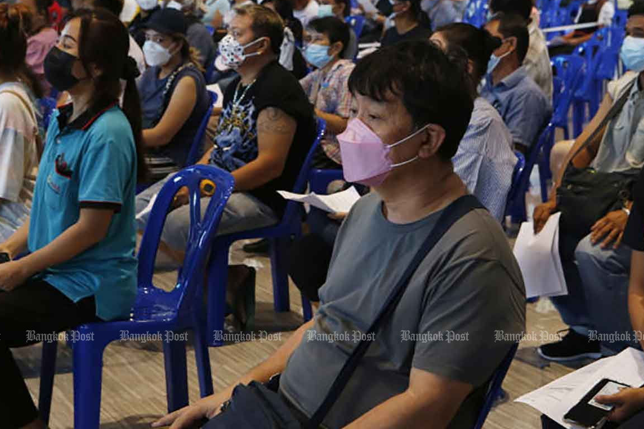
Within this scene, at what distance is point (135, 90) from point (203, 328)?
0.64 metres

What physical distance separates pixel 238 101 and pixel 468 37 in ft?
2.63

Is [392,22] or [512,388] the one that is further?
[392,22]

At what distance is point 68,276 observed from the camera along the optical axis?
97.6 inches

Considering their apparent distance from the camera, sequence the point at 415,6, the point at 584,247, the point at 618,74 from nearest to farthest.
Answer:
1. the point at 584,247
2. the point at 415,6
3. the point at 618,74

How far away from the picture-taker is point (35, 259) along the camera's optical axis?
95.7 inches

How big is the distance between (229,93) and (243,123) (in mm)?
233

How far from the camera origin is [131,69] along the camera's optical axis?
2.70m

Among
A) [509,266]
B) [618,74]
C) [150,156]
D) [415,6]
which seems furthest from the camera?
[618,74]

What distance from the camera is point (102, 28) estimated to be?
2.60 m

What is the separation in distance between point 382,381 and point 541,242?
146cm

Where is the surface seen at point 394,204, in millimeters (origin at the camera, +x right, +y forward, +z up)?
(117, 1711, 17)

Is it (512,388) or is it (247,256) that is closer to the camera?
(512,388)

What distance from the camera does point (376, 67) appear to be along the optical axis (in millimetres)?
1660

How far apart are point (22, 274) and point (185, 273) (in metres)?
0.38

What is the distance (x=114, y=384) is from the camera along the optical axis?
318cm

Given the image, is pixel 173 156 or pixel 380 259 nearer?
pixel 380 259

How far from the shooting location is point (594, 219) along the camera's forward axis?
2.97 meters

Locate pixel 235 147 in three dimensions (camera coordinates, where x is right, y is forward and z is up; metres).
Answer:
(-0.29, 3.52, 0.22)

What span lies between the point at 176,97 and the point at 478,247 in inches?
104

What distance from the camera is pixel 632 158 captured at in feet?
10.4

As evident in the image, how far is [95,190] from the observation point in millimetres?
2414

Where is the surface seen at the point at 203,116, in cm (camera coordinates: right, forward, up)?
(-46, 414, 38)
